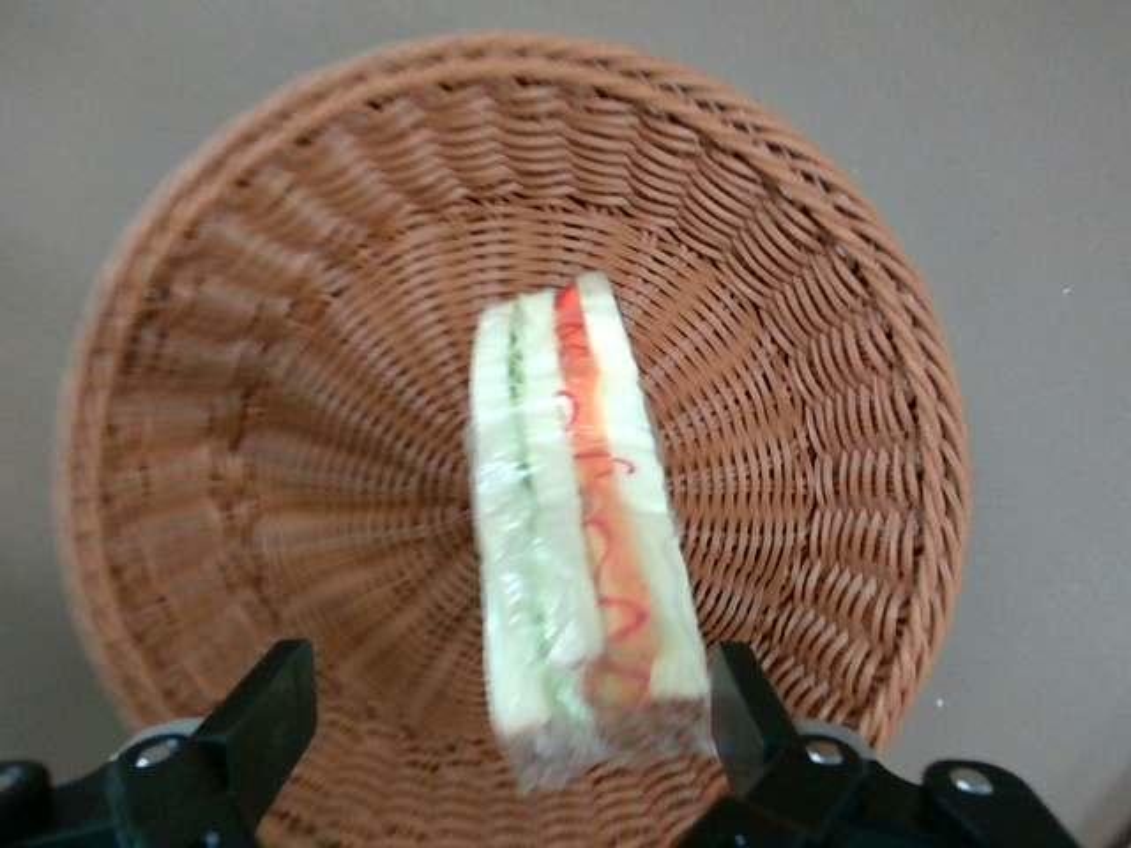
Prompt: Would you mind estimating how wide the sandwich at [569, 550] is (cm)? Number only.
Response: 5.0

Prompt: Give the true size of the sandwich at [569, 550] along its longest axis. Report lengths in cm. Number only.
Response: 13.7

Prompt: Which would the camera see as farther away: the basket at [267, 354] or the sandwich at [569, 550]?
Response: basket

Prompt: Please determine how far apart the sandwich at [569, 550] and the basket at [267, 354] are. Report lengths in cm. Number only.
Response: 15.3

